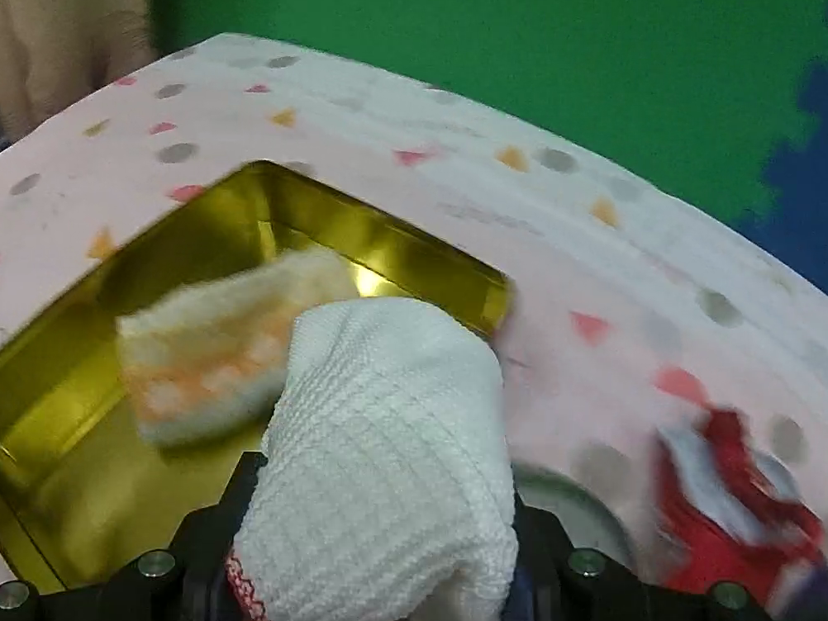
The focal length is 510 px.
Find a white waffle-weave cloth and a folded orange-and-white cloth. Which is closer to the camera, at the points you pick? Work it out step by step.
White waffle-weave cloth: at (383, 436), depth ≈ 9.5 cm
Folded orange-and-white cloth: at (209, 362), depth ≈ 22.5 cm
Comparison: 9.5 < 22.5
Answer: white waffle-weave cloth
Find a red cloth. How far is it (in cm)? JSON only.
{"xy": [730, 494], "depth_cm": 17.4}
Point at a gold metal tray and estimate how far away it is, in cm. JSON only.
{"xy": [44, 419], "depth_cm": 23.1}
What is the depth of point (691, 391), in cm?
25.0
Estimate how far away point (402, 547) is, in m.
0.08
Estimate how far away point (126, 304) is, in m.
0.26
